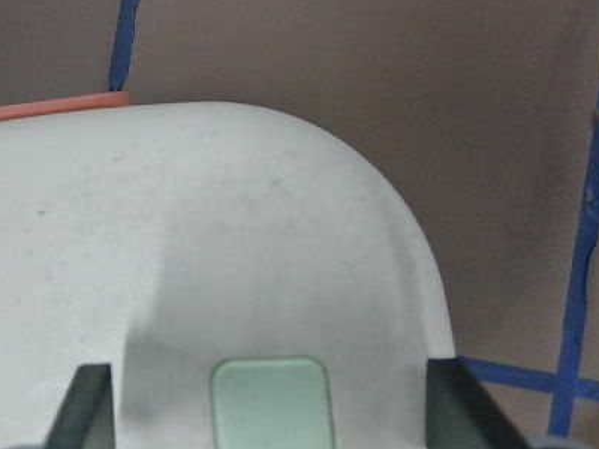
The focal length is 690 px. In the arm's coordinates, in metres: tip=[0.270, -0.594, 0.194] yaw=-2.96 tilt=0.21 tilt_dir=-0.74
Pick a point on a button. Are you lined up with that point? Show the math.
Button: pixel (273, 424)
Where the gripper would land: (270, 383)
Gap right in the image ≈ 0.001 m
Gap up in the image ≈ -0.009 m
Image right, in the arm's axes = (cos(yaw), sin(yaw)) = (cos(-2.96), sin(-2.96)) = (-0.984, -0.181)
Image up, in the arm's axes = (-sin(yaw), cos(yaw)) = (0.181, -0.984)
Move = gap right · image right + gap up · image up = 0.001 · (-0.984, -0.181) + (-0.009) · (0.181, -0.984) = (-0.003, 0.009) m
Target = tip + move = (0.270, -0.594) + (-0.003, 0.009) = (0.267, -0.585) m
Length of the move = √((-0.003)² + 0.009²) = 0.009 m
Lined up (within 0.02 m)? 0.009 < 0.02, so yes
